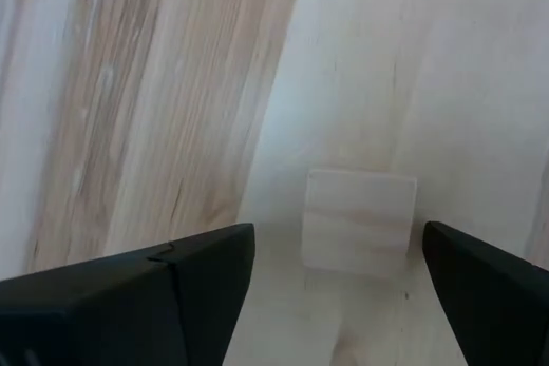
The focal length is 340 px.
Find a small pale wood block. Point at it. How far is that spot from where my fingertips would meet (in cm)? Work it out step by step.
Where the fingertips would meet: at (339, 239), depth ≈ 11.0 cm
Small pale wood block: at (359, 206), depth ≈ 10.6 cm
Forward = object depth - fingertip depth = 10.6 - 11.0 = -0.4 cm
Right of the fingertips ≈ 0.6 cm
Down from the fingertips ≈ -1.1 cm
Total distance = sqrt(forward^2 + right^2 + down^2) = sqrt((-0.4)^2 + 0.6^2 + (-1.1)^2) = 1.3 cm
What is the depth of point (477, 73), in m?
0.103
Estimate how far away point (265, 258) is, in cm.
11.3
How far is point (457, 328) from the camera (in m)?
0.087
